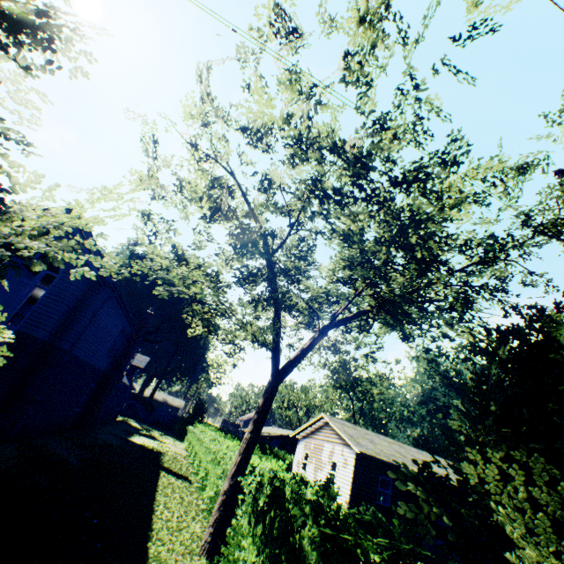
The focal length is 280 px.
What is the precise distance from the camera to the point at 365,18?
213 inches

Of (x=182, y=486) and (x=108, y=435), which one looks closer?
(x=182, y=486)

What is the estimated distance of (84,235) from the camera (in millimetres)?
12219

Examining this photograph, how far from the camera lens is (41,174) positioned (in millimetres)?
2234

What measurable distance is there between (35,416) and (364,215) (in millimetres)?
15877

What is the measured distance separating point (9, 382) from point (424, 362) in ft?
266

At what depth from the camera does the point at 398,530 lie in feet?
15.0

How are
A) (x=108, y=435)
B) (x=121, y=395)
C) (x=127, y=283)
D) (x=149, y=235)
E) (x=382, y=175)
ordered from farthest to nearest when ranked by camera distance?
(x=127, y=283) → (x=121, y=395) → (x=108, y=435) → (x=149, y=235) → (x=382, y=175)

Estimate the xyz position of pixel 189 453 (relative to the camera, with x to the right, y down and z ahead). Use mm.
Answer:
(-7521, 13866, 22812)

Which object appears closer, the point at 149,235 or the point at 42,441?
the point at 149,235

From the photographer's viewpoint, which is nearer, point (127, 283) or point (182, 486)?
point (182, 486)

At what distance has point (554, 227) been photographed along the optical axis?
8.52 meters

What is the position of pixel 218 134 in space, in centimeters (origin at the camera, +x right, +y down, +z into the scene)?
(-240, -555, 1059)

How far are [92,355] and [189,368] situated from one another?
55867mm

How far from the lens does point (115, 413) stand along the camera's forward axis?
29109mm

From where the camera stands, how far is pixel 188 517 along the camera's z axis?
984cm

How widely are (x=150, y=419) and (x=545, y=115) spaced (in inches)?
2034

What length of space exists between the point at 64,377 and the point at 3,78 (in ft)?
47.8

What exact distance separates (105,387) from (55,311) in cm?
1048

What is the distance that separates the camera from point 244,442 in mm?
9117

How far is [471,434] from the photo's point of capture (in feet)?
9.95

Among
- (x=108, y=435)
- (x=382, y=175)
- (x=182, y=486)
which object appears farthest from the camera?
(x=108, y=435)

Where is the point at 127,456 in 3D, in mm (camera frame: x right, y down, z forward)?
(-8364, 9460, 15250)
